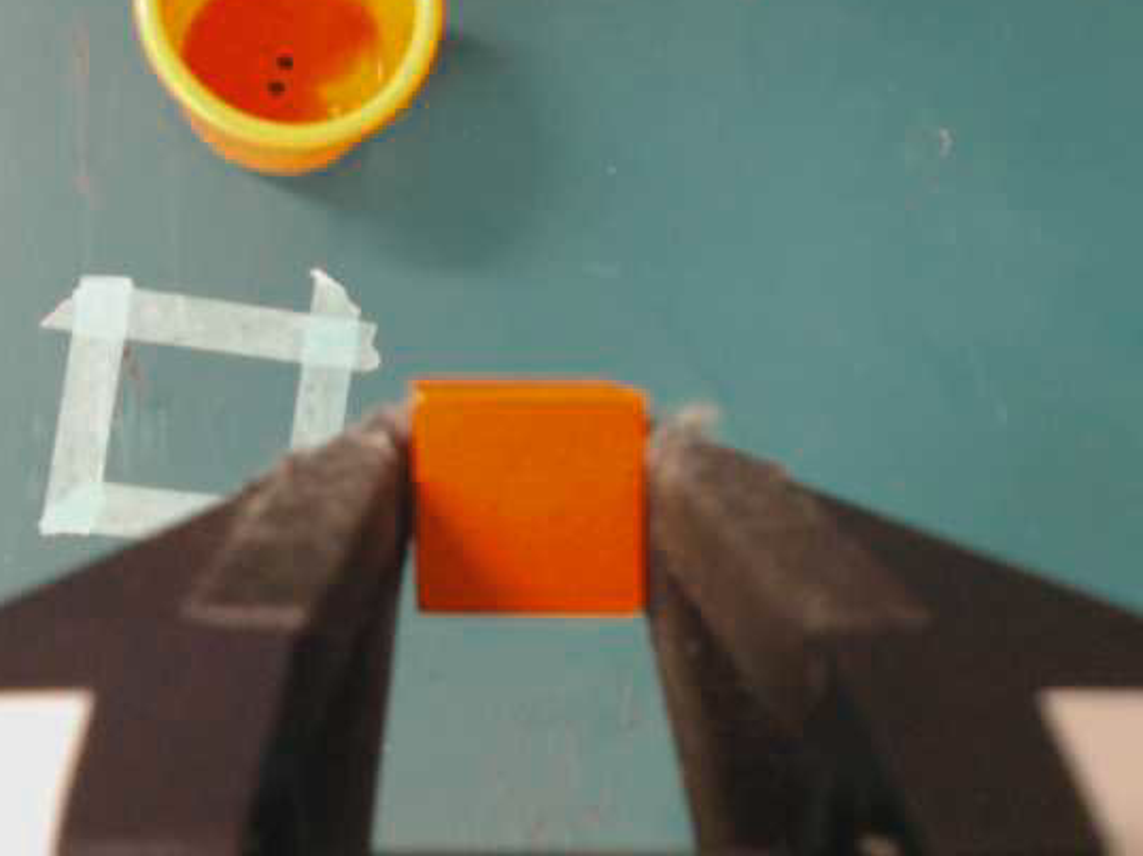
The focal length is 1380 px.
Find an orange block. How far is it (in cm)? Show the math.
Position in the image: (527, 468)
Opposite edges: (530, 383), (530, 612)
Size in pixels = 612 - 383 = 229 px
True size ≈ 2.5 cm
Distance = focal length * true size / size in pixels = 1380 * 2.5 / 229 = 15.1 cm
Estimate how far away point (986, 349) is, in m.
0.349
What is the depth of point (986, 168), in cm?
34.8
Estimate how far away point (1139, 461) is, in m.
0.356
